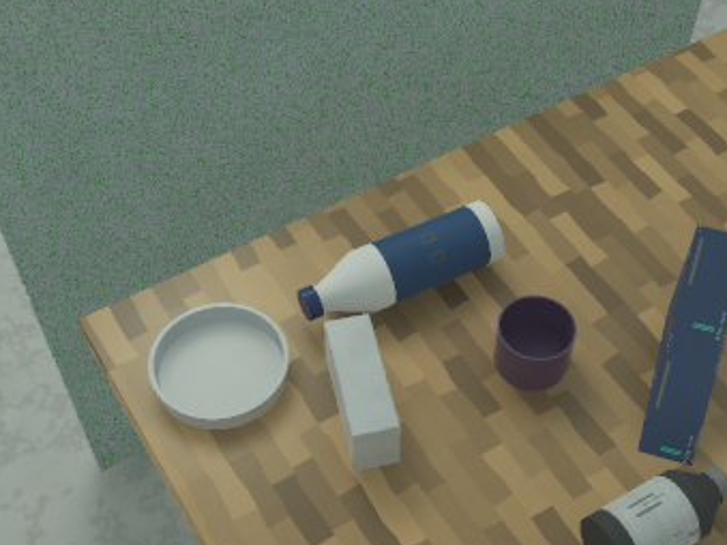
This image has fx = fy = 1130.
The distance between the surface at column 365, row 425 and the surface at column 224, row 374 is 16.2cm.
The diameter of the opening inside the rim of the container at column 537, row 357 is 6.5cm.
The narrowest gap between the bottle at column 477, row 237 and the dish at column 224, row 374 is 2.7cm.
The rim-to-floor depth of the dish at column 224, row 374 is 1.9cm.
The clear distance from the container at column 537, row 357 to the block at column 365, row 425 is 10.5cm.
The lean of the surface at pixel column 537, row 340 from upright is 89 deg.
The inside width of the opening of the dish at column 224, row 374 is 11.2cm.
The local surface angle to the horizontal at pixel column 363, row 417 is 0 deg.
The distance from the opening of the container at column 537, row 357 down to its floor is 4.3cm.
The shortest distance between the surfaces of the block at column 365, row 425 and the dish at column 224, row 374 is 3.3cm.
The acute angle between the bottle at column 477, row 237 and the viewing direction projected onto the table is 64 deg.
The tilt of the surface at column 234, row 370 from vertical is 90 deg.
